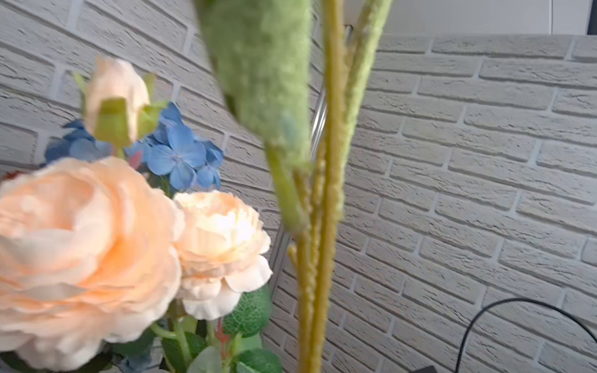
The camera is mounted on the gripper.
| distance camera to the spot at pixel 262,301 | 22.8 cm |
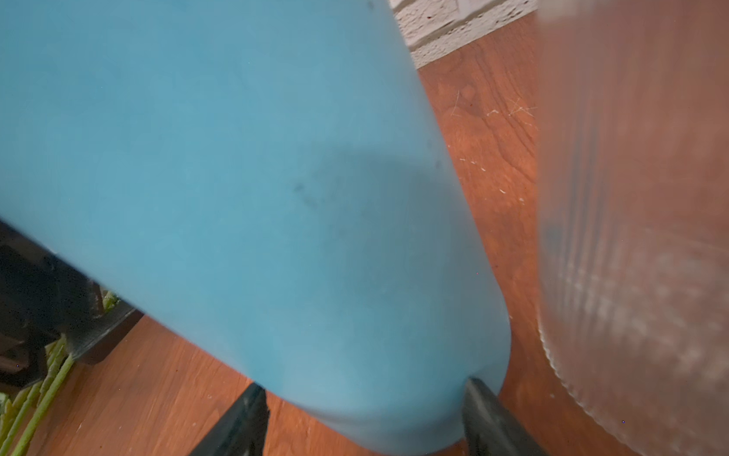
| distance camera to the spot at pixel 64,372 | 28.4 cm |
